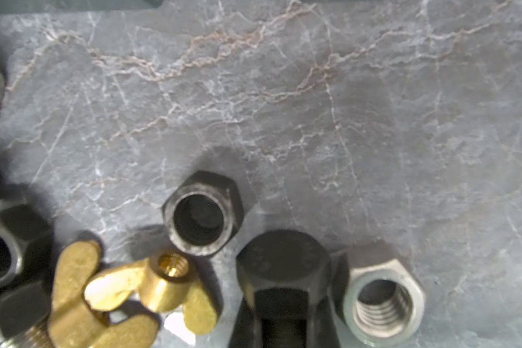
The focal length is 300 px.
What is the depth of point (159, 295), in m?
0.085
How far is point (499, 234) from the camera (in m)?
0.092
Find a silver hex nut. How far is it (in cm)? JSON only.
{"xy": [378, 291], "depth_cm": 9.5}
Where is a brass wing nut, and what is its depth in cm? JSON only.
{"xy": [163, 276], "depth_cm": 8.5}
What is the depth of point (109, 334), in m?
0.094
